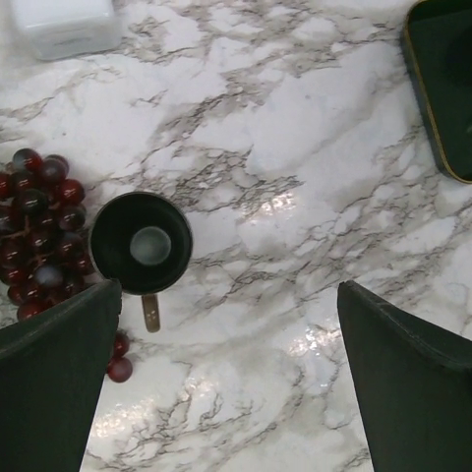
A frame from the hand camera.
If someone wants to set a spoon beside the mug @ (140, 236) on the same side as the gripper, which side, left or right, in the camera's view should they use? -> Right
Turning the image 90 degrees clockwise, in which half would the mug @ (140, 236) land, top or bottom? -> Top
